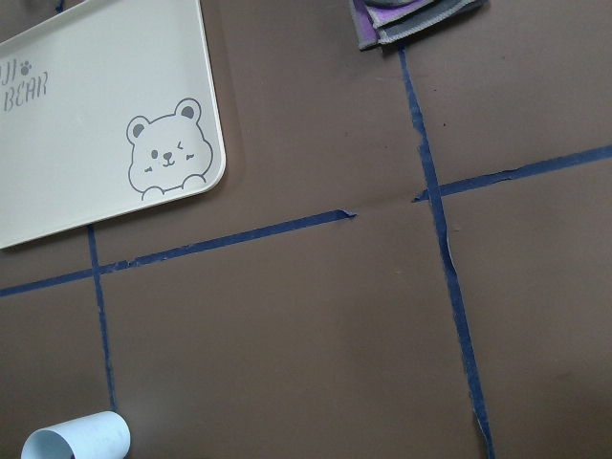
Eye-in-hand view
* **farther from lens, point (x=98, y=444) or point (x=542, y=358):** point (x=98, y=444)
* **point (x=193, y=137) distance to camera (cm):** 48.6
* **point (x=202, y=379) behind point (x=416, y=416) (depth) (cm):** 7.6
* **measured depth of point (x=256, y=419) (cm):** 44.8
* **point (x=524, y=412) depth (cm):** 36.6
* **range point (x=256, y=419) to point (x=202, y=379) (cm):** 7.3
